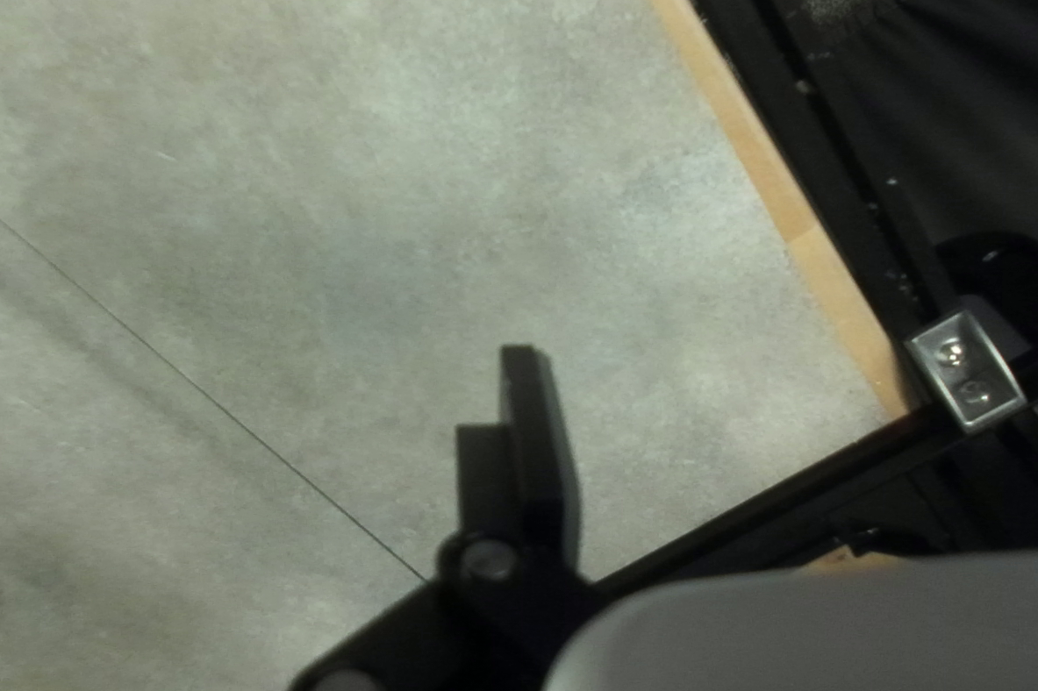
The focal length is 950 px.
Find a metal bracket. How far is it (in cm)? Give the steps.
Location: (952, 346)
Opposite edges: (935, 322), (998, 420)
Size in pixels = √((998 − 935)² + (420 − 322)²) = 117 px
Actual size ≈ 3.4 cm
Distance = focal length × actual size ÷ size in pixels = 950 × 3.4 ÷ 117 = 27.6 cm
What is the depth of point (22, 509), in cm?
30.5
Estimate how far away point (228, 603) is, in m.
0.336
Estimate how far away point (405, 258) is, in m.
0.260
